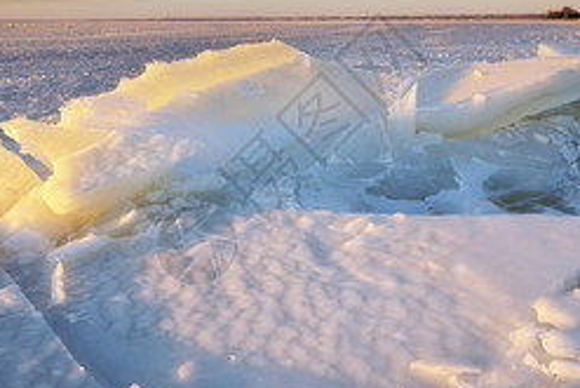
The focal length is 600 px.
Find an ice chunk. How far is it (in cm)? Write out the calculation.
Pixel: (224, 88)
Edge pixels: (62, 109), (369, 74)
Span in the image = √((369 - 62)² + (109 - 74)²) = 309 px
Physical span ≈ 148.1 cm
Distance = focal length · physical span / span in the image = 600 · 148.1 / 309 = 287.6 cm
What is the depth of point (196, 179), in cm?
237.9
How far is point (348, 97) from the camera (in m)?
3.103
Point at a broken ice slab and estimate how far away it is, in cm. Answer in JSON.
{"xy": [498, 92], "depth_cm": 316.9}
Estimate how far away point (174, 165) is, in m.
2.355
